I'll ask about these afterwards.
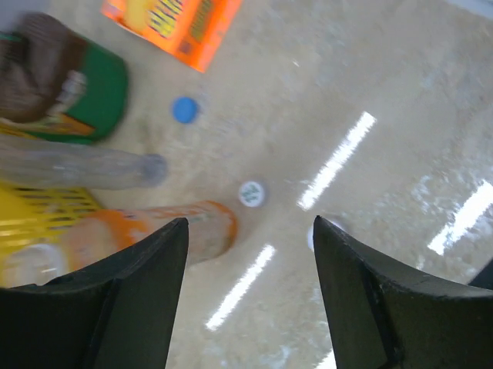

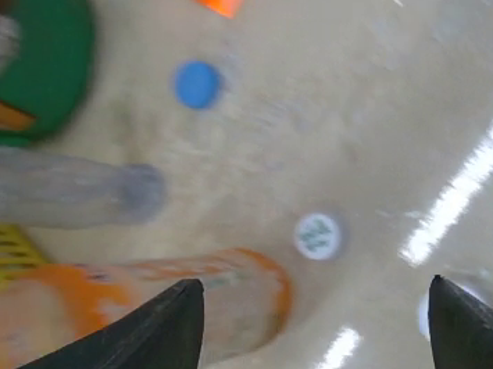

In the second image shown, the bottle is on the left.
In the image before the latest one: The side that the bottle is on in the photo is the left.
